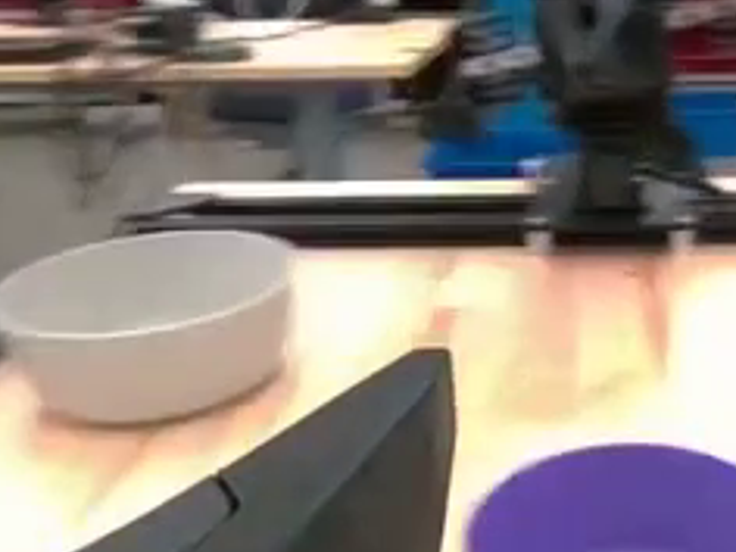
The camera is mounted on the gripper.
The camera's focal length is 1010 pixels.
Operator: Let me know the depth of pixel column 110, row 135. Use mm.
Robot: roughly 3078 millimeters
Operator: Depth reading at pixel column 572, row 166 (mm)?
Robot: roughly 830 millimeters
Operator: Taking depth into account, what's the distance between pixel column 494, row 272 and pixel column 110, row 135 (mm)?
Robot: roughly 2514 millimeters
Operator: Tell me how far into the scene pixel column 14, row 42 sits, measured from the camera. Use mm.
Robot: roughly 2485 millimeters
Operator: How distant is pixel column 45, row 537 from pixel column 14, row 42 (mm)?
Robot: roughly 2200 millimeters
